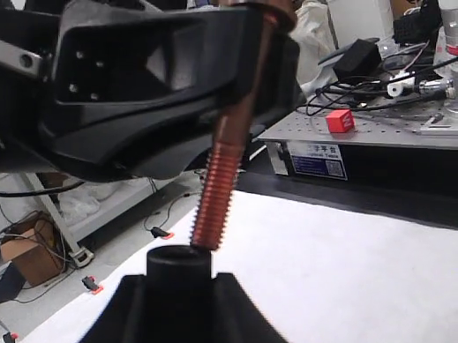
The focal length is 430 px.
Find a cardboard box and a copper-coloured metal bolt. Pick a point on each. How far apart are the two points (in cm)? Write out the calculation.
Cardboard box: pixel (26, 250), depth ~ 290.7 cm
Copper-coloured metal bolt: pixel (235, 119), depth ~ 12.2 cm
Difference across the image ~ 111.9 cm
Depth difference = 290.7 - 12.2 = 278.5 cm
Total distance = sqrt(difference across the image**2 + depth difference**2) = sqrt(111.9**2 + 278.5**2) = 300.1 cm
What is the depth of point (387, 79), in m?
0.841
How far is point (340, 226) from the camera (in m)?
0.635
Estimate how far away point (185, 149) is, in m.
0.164
